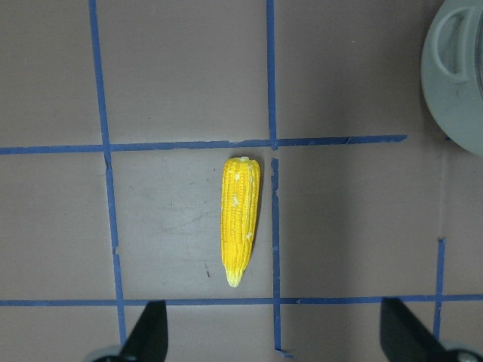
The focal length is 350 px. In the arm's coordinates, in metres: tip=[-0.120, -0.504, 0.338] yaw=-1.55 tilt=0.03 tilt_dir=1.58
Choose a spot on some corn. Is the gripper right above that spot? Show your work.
Corn: at (240, 181)
Going straight down, the gripper lands at: (260, 195)
Gap right in the image ≈ -0.026 m
Gap up in the image ≈ 0.027 m
Image right, in the arm's axes = (cos(yaw), sin(yaw)) = (cos(-1.55), sin(-1.55)) = (0.021, -1.000)
Image up, in the arm's axes = (-sin(yaw), cos(yaw)) = (1.000, 0.021)
Move = gap right × image right + gap up × image up = -0.026 × (0.021, -1.000) + 0.027 × (1.000, 0.021) = (0.026, 0.027) m
Target = tip + move = (-0.120, -0.504) + (0.026, 0.027) = (-0.094, -0.477) m
Length of the move = √(0.026² + 0.027²) = 0.037 m
Lined up (within 0.02 m)? 0.037 ≥ 0.02, so no
